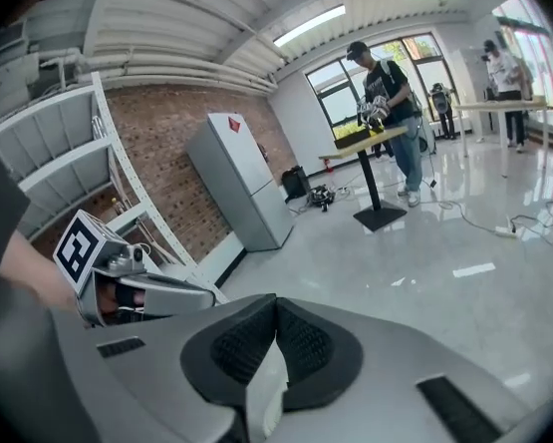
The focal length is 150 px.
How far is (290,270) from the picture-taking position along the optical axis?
1260 mm

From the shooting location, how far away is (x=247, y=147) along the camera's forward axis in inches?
56.21

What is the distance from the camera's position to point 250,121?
2544mm

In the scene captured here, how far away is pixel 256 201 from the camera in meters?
1.421

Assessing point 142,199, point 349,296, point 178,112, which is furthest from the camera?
point 178,112

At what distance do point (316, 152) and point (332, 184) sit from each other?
4.519ft

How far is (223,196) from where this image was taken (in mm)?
1535

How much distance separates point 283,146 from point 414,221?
3204 millimetres

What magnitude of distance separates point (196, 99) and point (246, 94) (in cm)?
144.5

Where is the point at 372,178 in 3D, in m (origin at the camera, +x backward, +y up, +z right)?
(-1.154, 0.382, 0.835)

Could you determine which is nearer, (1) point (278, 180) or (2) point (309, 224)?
(2) point (309, 224)

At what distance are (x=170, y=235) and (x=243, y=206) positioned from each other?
0.850m

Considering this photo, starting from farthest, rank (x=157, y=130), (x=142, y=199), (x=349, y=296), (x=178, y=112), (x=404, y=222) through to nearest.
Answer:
(x=178, y=112) → (x=157, y=130) → (x=404, y=222) → (x=349, y=296) → (x=142, y=199)

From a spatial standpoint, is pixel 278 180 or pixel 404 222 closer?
pixel 404 222

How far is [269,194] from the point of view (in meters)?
1.599

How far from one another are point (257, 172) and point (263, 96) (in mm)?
3095

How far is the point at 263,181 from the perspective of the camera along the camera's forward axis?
5.106 feet

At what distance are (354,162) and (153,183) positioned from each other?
3.996 meters

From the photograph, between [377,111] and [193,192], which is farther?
[193,192]

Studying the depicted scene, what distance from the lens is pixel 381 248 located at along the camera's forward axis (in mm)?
953

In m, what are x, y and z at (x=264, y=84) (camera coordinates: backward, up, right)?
(-2.570, 2.948, -0.264)

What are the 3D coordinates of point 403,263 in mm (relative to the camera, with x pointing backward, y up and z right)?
(-758, -265, 798)

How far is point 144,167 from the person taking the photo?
1.110m
